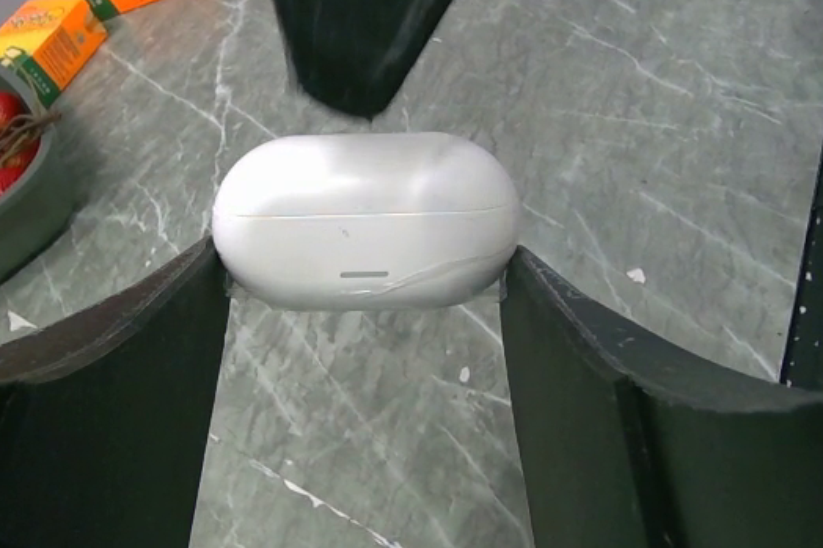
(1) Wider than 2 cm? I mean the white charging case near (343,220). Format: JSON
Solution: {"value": true}
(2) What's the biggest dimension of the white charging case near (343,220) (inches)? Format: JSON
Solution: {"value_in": 2.6}
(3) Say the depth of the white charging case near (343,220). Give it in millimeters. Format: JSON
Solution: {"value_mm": 126}
